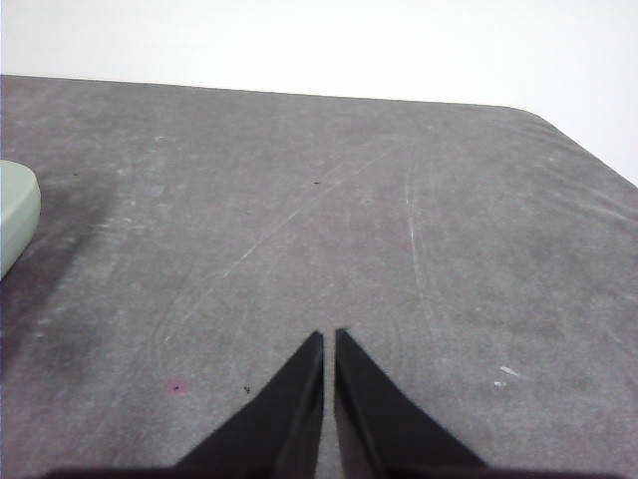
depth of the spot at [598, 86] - 69.5 cm
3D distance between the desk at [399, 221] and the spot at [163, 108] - 36.1 cm
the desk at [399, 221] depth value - 40.7 cm
